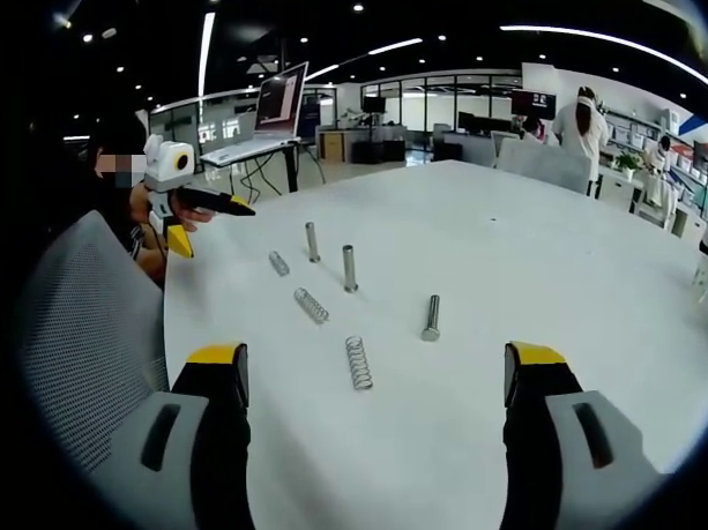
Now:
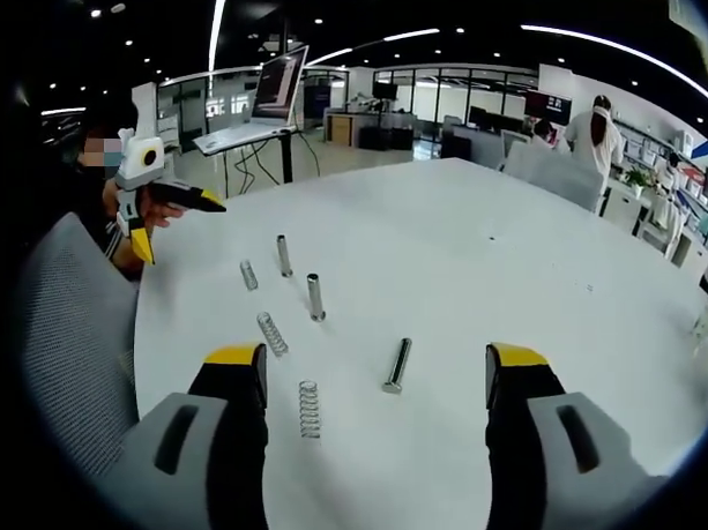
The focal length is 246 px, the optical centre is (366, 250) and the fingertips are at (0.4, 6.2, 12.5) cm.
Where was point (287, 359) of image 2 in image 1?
[326, 326]
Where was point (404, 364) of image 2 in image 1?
[436, 314]
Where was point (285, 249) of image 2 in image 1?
[314, 235]
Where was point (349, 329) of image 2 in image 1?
[381, 295]
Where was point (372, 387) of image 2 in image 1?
[411, 337]
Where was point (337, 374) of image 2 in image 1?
[378, 330]
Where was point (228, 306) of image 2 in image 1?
[261, 290]
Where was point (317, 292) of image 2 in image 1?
[351, 263]
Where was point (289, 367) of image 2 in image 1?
[330, 332]
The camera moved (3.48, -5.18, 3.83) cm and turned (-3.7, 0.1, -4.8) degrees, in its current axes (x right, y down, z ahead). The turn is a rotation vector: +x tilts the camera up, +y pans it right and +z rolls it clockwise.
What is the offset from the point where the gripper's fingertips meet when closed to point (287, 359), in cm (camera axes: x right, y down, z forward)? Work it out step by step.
In image 1: (326, 326)
Lens distortion: too large to triangulate
Depth ≈ 22.5 cm
Right of the camera ≈ -8.1 cm
Down from the camera ≈ 11.2 cm
Offset = (right, down, depth) - fingertips = (-8.1, 11.2, 22.5) - (0.4, 6.2, 12.5) = (-8.5, 5.0, 10.0) cm
If I closed now, would that point be between the fingertips? no
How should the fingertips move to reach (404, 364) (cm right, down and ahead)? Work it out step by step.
In image 1: (436, 314)
Lens distortion: too large to triangulate
Depth ≈ 22.7 cm
Right of the camera ≈ 3.8 cm
Down from the camera ≈ 11.5 cm
Offset = (right, down, depth) - fingertips = (3.8, 11.5, 22.7) - (0.4, 6.2, 12.5) = (3.4, 5.3, 10.2) cm
If I closed now, would that point be between the fingertips? no
